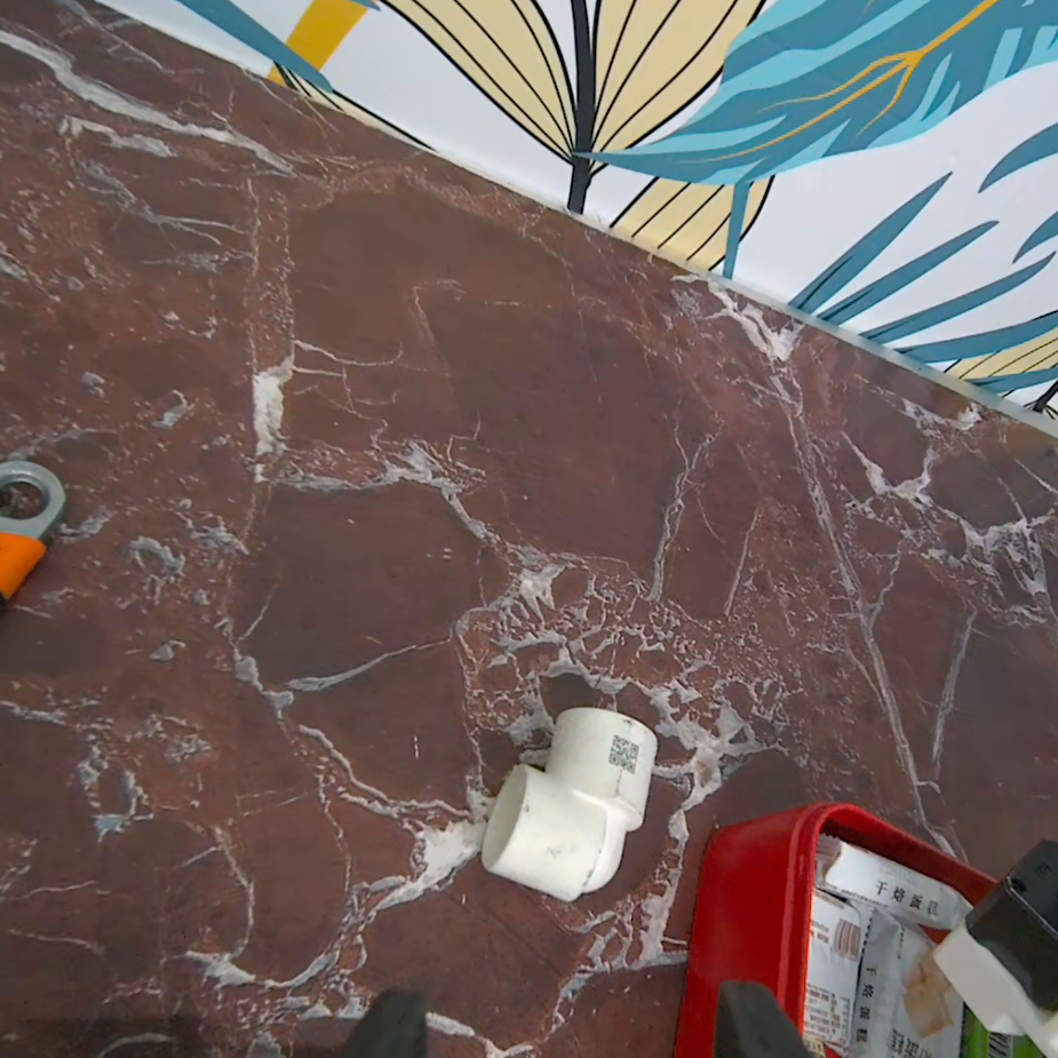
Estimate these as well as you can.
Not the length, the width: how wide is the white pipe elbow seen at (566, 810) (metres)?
about 0.047 m

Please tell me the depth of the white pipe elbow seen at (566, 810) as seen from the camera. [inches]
about 9.8 in

